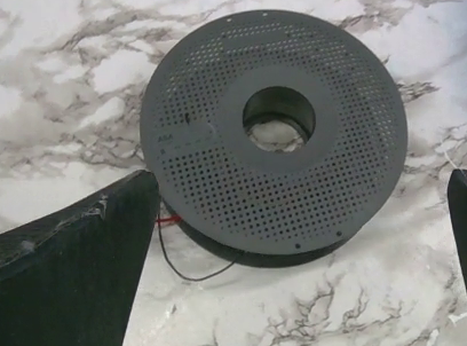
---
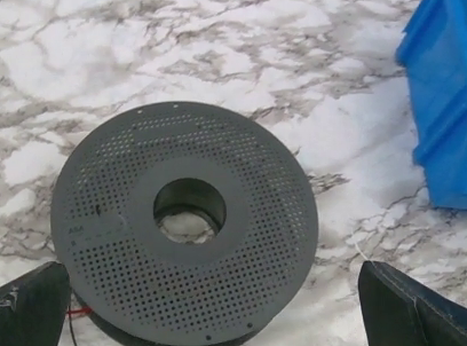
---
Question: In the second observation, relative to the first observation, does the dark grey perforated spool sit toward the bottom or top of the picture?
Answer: Bottom

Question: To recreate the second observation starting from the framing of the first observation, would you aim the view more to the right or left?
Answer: Right

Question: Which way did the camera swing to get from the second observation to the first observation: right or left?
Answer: Left

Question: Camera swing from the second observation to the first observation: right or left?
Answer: Left

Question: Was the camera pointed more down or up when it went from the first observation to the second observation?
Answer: Up

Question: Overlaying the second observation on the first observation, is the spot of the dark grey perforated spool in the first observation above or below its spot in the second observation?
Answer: Above

